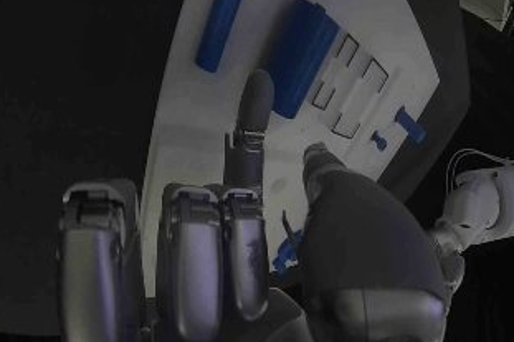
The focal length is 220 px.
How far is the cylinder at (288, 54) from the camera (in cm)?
13.7
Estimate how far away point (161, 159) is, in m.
0.142
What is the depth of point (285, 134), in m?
0.204
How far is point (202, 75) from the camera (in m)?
0.136
